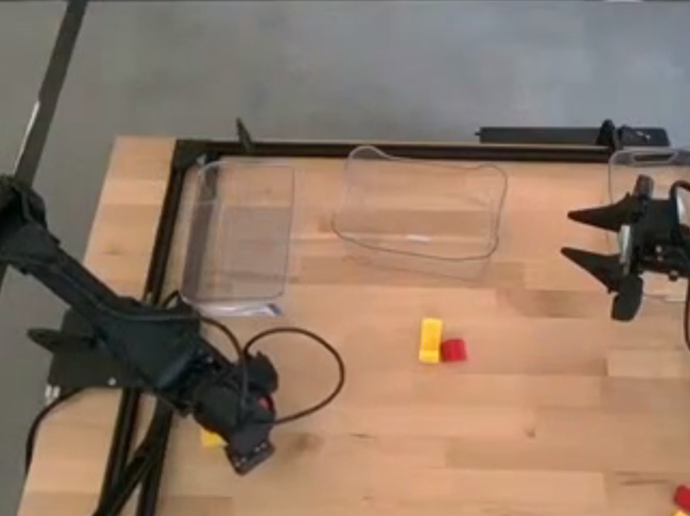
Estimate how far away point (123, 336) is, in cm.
73.8
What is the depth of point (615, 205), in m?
0.86
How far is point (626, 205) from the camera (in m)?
0.84
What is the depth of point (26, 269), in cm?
69.5
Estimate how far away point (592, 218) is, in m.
0.87
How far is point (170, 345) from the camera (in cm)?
75.5
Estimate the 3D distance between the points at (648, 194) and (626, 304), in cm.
15.0
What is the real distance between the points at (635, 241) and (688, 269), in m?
0.07
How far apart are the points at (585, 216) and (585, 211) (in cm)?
0.6
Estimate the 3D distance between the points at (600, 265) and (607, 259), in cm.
1.1
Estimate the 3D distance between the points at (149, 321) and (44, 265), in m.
0.12
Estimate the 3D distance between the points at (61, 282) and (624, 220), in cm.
65.3
